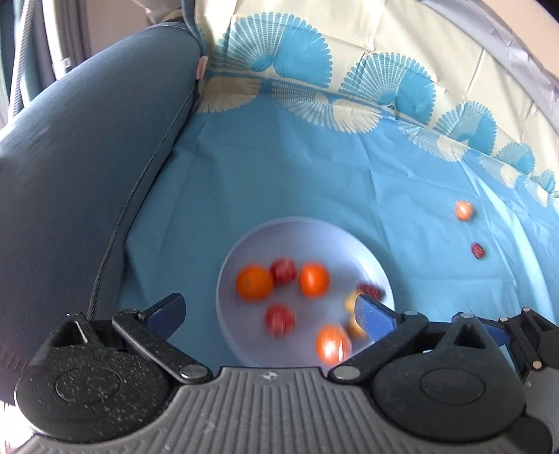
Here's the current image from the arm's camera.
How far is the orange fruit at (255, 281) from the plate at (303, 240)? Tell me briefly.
Roughly 8.7 centimetres in a straight line.
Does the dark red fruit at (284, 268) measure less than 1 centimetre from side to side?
no
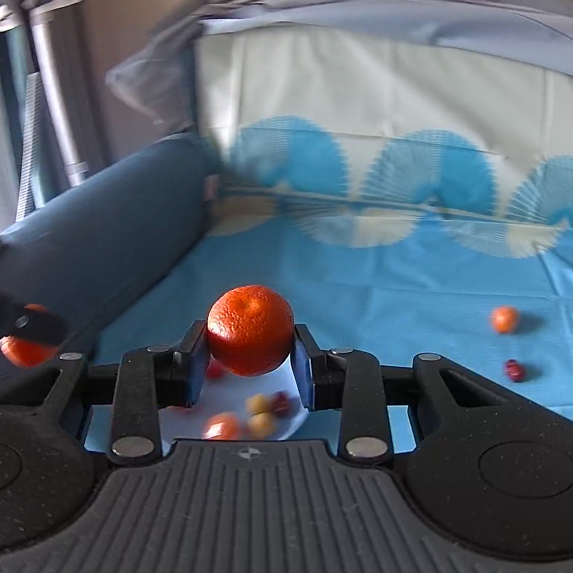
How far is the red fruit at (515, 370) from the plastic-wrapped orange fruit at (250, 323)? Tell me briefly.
Roughly 41.7 centimetres in a straight line.
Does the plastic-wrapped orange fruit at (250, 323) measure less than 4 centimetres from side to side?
yes
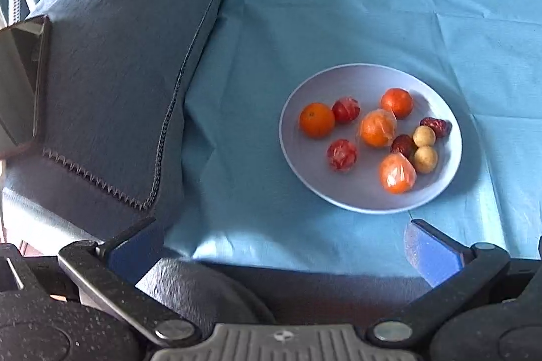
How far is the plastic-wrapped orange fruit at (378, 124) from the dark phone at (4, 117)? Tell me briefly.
Roughly 33.8 centimetres in a straight line.
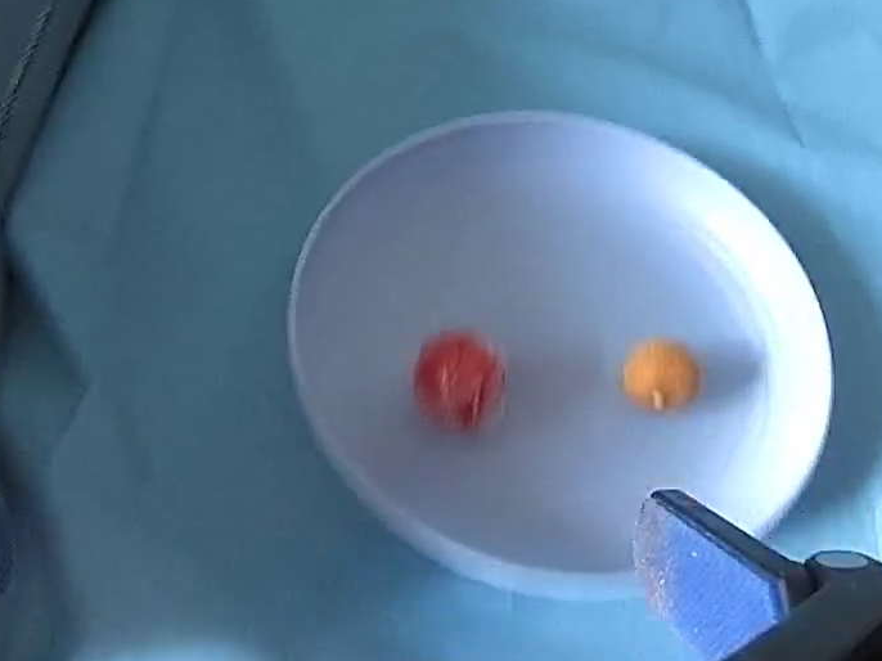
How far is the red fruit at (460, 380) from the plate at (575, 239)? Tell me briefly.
Roughly 8.9 centimetres in a straight line.
